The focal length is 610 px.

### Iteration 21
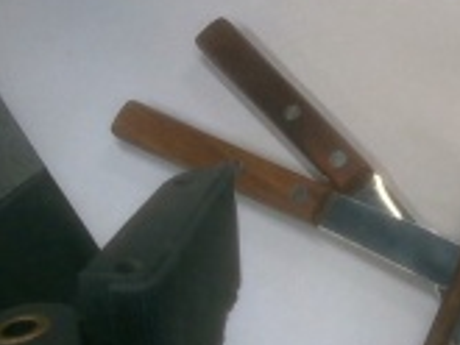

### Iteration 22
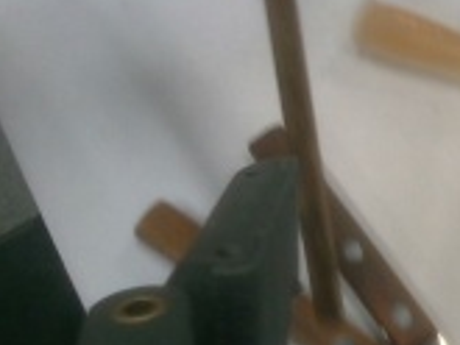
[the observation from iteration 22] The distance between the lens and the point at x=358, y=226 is 19.7 cm.

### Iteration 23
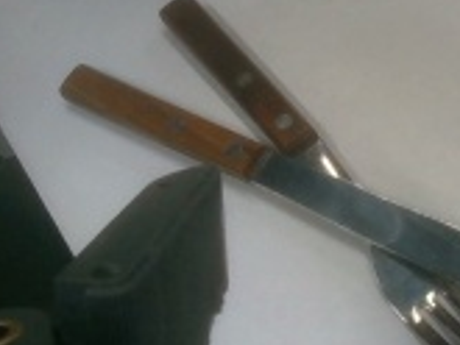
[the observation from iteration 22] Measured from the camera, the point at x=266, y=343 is 7.7 cm away.

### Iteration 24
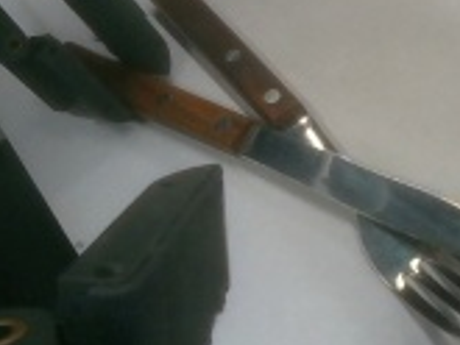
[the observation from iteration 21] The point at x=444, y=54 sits 20.8 cm from the camera.
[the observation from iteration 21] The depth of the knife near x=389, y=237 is 18.1 cm.
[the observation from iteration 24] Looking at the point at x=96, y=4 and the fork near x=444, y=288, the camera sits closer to the fork near x=444, y=288.
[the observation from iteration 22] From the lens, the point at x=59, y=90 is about 28.7 cm away.
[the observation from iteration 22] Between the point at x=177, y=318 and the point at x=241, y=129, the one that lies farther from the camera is the point at x=241, y=129.
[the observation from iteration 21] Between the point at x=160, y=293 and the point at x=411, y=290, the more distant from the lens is the point at x=411, y=290.
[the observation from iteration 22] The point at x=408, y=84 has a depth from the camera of 23.0 cm.
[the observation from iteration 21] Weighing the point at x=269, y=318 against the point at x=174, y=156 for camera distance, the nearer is the point at x=269, y=318.
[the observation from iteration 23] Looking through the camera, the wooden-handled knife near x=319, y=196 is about 19.0 cm away.
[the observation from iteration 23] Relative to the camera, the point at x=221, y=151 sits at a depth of 21.0 cm.
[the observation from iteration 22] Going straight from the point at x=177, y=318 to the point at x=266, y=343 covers 1.3 cm.
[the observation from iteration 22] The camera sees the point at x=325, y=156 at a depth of 22.5 cm.
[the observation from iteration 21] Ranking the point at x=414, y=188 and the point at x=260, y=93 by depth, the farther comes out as the point at x=260, y=93.
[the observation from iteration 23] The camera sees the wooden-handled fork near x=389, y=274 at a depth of 17.3 cm.
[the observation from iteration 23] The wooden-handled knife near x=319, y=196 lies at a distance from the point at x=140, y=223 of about 11.3 cm.
